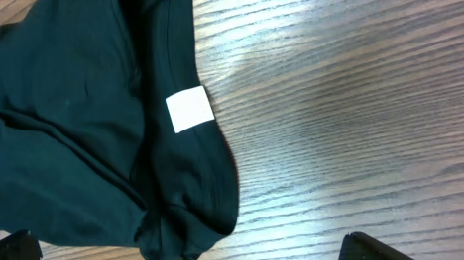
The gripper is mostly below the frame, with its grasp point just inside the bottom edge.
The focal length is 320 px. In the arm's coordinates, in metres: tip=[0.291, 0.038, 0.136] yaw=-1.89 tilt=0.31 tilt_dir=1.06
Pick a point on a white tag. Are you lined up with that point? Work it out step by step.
White tag: at (186, 103)
Going straight down, the gripper lands at: (252, 109)
Gap right in the image ~ -0.046 m
Gap up in the image ~ 0.002 m
Image right, in the arm's axes = (cos(yaw), sin(yaw)) = (cos(-1.89), sin(-1.89)) = (-0.314, -0.949)
Image up, in the arm's axes = (-sin(yaw), cos(yaw)) = (0.949, -0.314)
Move = gap right * image right + gap up * image up = -0.046 * (-0.314, -0.949) + 0.002 * (0.949, -0.314) = (0.016, 0.043) m
New position = tip + move = (0.291, 0.038) + (0.016, 0.043) = (0.307, 0.081) m
Distance to move = sqrt(0.016**2 + 0.043**2) = 0.046 m
Lined up (within 0.02 m)? 0.046 >= 0.02, so no
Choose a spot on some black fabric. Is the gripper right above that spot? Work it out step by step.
Black fabric: at (28, 142)
Going straight down, the gripper lands at: (252, 109)
Gap right in the image ~ -0.173 m
Gap up in the image ~ -0.037 m
Image right, in the arm's axes = (cos(yaw), sin(yaw)) = (cos(-1.89), sin(-1.89)) = (-0.314, -0.949)
Image up, in the arm's axes = (-sin(yaw), cos(yaw)) = (0.949, -0.314)
Move = gap right * image right + gap up * image up = -0.173 * (-0.314, -0.949) + (-0.037) * (0.949, -0.314) = (0.019, 0.176) m
New position = tip + move = (0.291, 0.038) + (0.019, 0.176) = (0.310, 0.214) m
Distance to move = sqrt(0.019**2 + 0.176**2) = 0.177 m
Lined up (within 0.02 m)? 0.177 >= 0.02, so no
